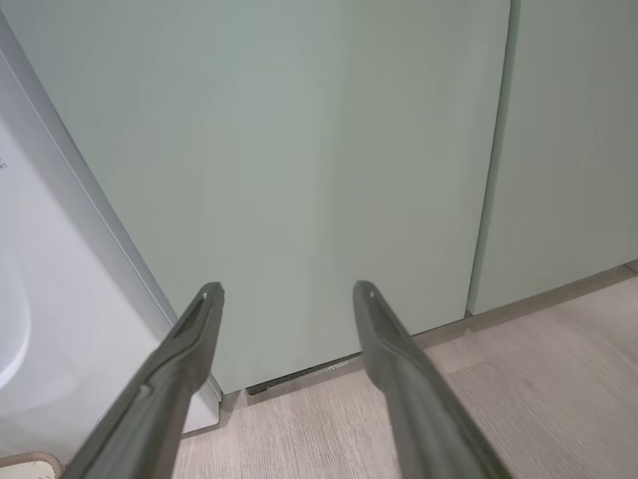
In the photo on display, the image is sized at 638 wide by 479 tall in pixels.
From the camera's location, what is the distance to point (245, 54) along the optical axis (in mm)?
287

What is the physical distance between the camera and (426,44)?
330mm

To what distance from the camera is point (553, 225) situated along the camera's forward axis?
0.518m

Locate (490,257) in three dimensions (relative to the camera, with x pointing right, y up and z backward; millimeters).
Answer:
(258, -29, -515)

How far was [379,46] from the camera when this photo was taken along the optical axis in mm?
318

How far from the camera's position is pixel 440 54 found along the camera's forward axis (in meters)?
0.339

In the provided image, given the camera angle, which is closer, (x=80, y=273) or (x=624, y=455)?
(x=80, y=273)

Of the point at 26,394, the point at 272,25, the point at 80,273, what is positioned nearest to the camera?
the point at 272,25

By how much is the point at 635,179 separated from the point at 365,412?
550 millimetres

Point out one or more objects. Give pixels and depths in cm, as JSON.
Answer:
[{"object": "pale green cabinets", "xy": [292, 134], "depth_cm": 33.3}]

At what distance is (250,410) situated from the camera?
580 millimetres

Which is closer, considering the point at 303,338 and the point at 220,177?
the point at 220,177

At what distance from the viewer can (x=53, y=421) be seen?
0.421 m

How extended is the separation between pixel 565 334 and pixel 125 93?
2.562 feet

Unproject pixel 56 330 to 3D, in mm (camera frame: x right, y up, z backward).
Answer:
(-311, -107, -346)

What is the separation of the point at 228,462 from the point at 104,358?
28.2cm

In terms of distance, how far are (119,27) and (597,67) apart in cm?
49.4

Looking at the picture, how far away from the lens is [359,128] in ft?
1.154
